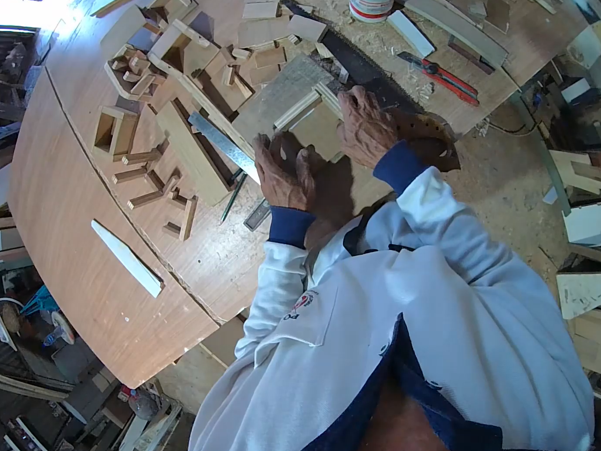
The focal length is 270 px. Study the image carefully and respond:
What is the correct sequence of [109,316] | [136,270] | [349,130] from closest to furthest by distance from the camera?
[349,130] < [136,270] < [109,316]

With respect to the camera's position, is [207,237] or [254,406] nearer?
[254,406]

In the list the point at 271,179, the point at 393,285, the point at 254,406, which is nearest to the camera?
the point at 254,406

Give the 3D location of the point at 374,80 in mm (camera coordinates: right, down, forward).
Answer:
(130, -259, 415)

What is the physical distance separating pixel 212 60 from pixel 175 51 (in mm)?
90

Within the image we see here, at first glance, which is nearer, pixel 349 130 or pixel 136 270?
pixel 349 130

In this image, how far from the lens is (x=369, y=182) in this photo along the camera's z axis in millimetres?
474

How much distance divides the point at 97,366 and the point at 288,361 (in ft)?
7.73

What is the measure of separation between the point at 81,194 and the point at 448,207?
91.2cm

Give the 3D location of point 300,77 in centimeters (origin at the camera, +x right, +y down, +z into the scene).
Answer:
(0.0, -25.4, 40.8)

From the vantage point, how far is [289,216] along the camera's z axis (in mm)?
405

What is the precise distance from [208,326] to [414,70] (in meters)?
0.75

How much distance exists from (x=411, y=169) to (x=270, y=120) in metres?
0.25

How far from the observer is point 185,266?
1.968 ft

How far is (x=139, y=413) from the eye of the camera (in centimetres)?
186.3

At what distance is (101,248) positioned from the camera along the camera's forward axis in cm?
64.5

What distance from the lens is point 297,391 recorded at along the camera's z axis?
180 millimetres

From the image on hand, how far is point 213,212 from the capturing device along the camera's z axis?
545mm

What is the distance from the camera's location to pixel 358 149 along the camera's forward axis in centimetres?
35.4

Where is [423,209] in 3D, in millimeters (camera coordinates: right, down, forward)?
(156, -21, 316)

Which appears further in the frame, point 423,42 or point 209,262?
point 209,262

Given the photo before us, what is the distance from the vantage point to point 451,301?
19.0 centimetres

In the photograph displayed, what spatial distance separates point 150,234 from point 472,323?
67.0 centimetres
